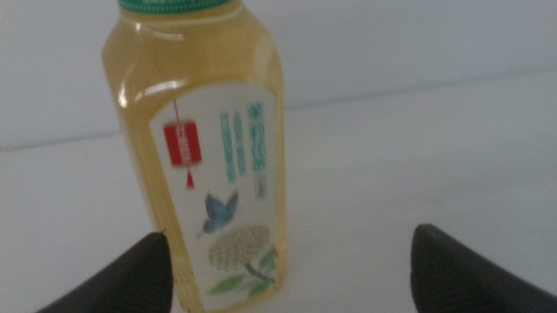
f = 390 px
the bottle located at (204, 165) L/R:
Left.
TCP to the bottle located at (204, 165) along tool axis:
1.7 inches.
